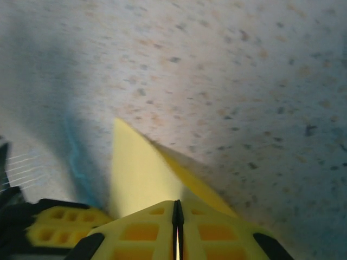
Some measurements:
Looking down the gripper's axis, the fingertips are behind the paper at column 138, row 173 by four centimetres.
Relative to my fingers, the paper at column 138, row 173 is on my left.
